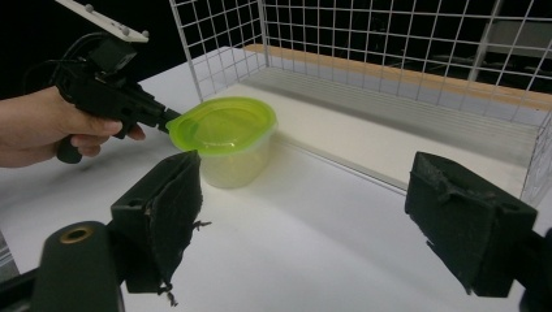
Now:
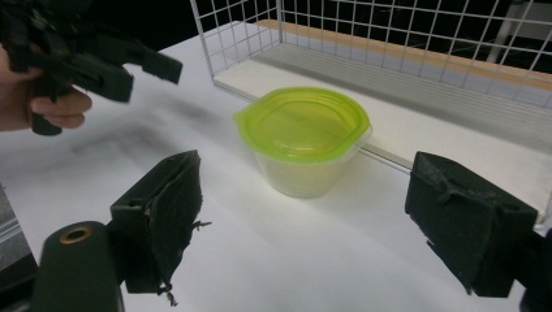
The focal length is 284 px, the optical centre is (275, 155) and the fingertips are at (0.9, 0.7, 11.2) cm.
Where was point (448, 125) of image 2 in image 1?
[424, 140]
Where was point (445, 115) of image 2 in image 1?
[422, 131]
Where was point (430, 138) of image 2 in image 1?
[407, 153]
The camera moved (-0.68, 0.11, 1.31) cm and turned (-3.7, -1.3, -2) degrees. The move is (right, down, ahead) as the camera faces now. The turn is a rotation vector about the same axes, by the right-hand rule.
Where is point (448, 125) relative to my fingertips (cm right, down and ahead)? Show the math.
Match in image 1: (424, 140)
Lens distortion: small
Corrected for the turn = (424, 140) rotated by (3.7, 1.3, 2) degrees = (434, 127)
Shift in x = 434 - 448 = -14 px
Pixels from centre = 434 - 275 = 159 px
Depth = (focal length · move right - pixels from centre · move ahead) / shift = (284 · (-0.68) - 159 · 1.31) / (-14) = (-193.12 - 208.29) / (-14) = -401.41 / (-14) = 28.7 cm
Right of the camera ≈ 17.7 cm
Down from the camera ≈ -3.1 cm
Offset = (right, down, depth) - fingertips = (17.7, -3.1, 28.7) - (0.9, 0.7, 11.2) = (16.8, -3.8, 17.5) cm
Between the fingers? no
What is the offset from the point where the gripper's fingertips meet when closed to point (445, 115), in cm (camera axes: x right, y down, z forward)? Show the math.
Match in image 1: (422, 131)
Lens distortion: small
Corrected for the turn = (422, 131) rotated by (3.7, 1.3, 2) degrees = (432, 117)
Shift in x = 432 - 445 = -13 px
Pixels from centre = 432 - 275 = 157 px
Depth = (focal length · move right - pixels from centre · move ahead) / shift = (284 · (-0.68) - 157 · 1.31) / (-13) = (-193.12 - 205.67) / (-13) = -398.79 / (-13) = 30.7 cm
Right of the camera ≈ 18.6 cm
Down from the camera ≈ -4.4 cm
Offset = (right, down, depth) - fingertips = (18.6, -4.4, 30.7) - (0.9, 0.7, 11.2) = (17.7, -5.1, 19.5) cm
Between the fingers? no
